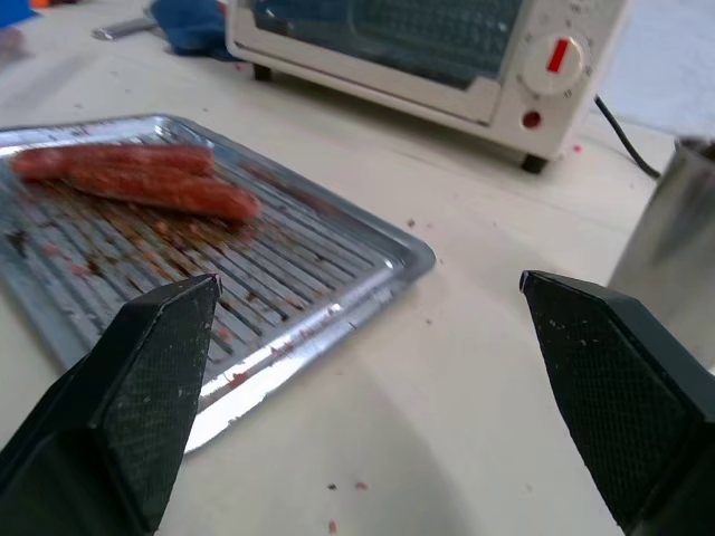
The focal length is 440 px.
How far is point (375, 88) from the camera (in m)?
0.367
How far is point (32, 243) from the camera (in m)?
0.190
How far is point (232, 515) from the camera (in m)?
0.108
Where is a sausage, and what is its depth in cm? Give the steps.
Location: (154, 187)
Edges: (70, 170), (259, 205)
Apparent size = √((259 − 70)² + (205 − 170)²) = 192 px
Actual size ≈ 10.3 cm
Distance = focal length × actual size / apparent size = 440 × 10.3 / 192 = 23.6 cm
